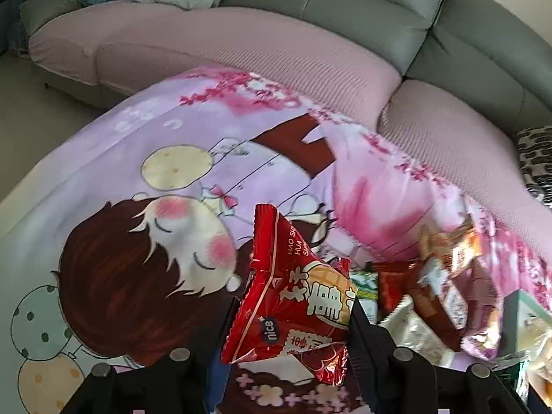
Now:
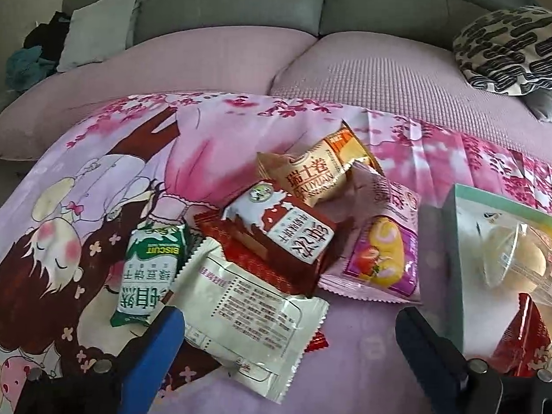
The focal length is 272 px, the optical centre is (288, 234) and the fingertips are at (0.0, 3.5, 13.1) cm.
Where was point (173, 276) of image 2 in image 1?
[376, 320]
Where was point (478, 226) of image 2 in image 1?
[525, 322]
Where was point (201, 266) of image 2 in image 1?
[405, 320]
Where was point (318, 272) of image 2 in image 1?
[461, 336]
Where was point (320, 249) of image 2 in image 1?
[464, 320]
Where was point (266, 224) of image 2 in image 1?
[442, 297]
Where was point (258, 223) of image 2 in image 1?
[439, 295]
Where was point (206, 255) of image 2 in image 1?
[406, 310]
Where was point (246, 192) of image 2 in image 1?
[427, 264]
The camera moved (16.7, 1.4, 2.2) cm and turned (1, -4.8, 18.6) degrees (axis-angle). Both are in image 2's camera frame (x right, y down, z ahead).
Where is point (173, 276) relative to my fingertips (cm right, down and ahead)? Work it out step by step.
In image 1: (376, 320)
Lens distortion: too large to triangulate
Depth ≈ 15.5 cm
Right of the camera ≈ -7.0 cm
Down from the camera ≈ 2.5 cm
Offset = (right, down, depth) - fingertips = (-7.0, 2.5, 15.5) - (0.0, 3.5, 13.1) = (-7.0, -1.0, 2.4) cm
Between the fingers? no
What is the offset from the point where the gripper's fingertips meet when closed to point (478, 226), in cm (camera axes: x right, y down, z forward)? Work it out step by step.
In image 1: (525, 322)
Lens distortion: too large to triangulate
Depth ≈ 16.0 cm
Right of the camera ≈ 13.7 cm
Down from the camera ≈ -0.6 cm
Offset = (right, down, depth) - fingertips = (13.7, -0.6, 16.0) - (0.0, 3.5, 13.1) = (13.7, -4.1, 2.9) cm
Between the fingers? no
